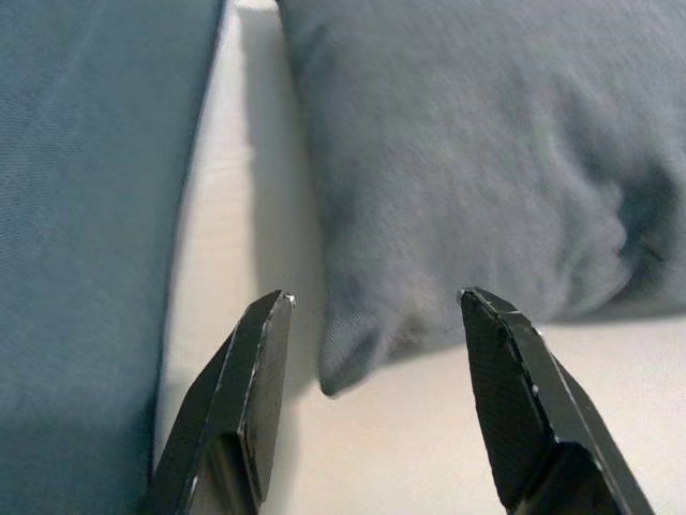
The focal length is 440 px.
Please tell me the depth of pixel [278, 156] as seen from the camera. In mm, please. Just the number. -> 277
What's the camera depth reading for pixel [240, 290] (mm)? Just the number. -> 220
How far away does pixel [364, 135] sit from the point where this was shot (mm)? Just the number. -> 162
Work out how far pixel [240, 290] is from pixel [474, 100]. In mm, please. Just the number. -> 139
